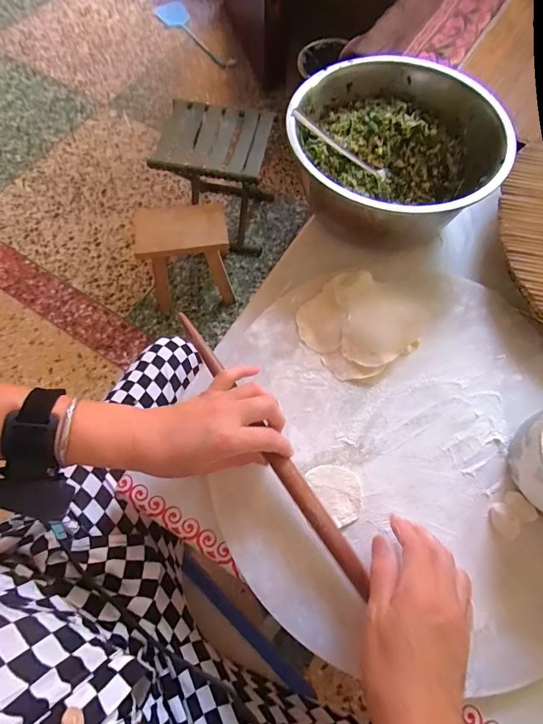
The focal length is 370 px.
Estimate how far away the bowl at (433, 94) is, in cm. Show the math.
Endpoints: (287, 140), (516, 140)
True span ≈ 29.9 cm
Apparent span = 516 - 287 = 229 px
Distance = focal length * true span / apparent span = 370 * 29.9 / 229 = 48.3 cm
